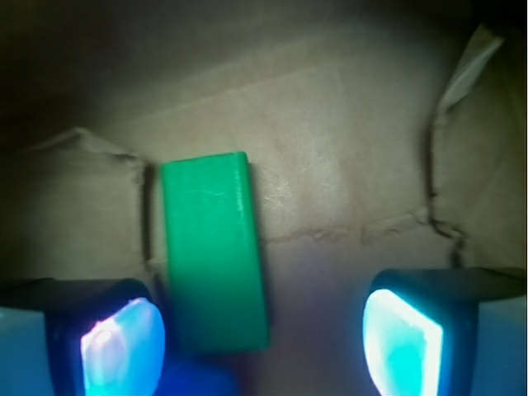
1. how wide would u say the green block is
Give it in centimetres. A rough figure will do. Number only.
3
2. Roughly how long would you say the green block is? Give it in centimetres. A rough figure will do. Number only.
6
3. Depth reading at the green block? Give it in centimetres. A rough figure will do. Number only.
9
